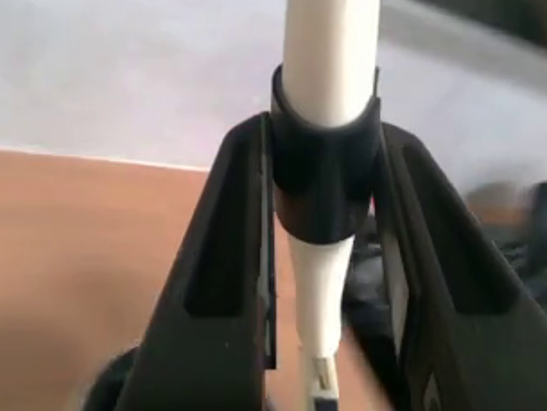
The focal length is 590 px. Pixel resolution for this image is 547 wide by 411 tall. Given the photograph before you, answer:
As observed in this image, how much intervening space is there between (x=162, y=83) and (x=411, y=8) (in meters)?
0.33

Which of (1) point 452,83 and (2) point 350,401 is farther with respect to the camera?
(1) point 452,83

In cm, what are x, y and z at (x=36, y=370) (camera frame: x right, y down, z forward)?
(-21.1, 14.6, 52.8)

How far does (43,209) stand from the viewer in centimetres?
67.3

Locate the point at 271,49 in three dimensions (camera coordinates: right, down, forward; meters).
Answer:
(-0.004, -0.212, 0.777)

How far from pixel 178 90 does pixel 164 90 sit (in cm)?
2.0

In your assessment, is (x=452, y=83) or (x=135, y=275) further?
(x=452, y=83)

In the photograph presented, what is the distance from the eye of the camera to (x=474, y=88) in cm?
90.7

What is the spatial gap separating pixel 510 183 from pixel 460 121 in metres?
0.29

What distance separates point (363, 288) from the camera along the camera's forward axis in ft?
2.70

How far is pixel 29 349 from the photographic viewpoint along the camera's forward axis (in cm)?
54.1

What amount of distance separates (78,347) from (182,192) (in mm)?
298

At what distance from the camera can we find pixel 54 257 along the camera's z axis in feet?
2.07

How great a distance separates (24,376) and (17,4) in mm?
376

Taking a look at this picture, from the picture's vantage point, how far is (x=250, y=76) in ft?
2.67

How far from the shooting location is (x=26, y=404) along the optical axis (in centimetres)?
50.3

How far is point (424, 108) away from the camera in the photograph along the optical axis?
36.92 inches

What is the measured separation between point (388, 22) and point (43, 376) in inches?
23.78

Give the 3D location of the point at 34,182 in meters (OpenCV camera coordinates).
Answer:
(-0.286, -0.029, 0.698)

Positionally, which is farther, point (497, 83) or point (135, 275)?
point (497, 83)

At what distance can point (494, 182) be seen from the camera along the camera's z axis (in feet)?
3.82
